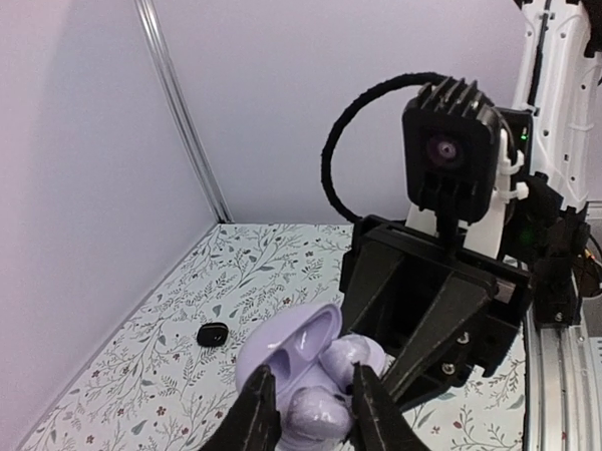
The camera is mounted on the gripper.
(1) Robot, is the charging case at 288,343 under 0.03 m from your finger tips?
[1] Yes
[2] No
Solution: 1
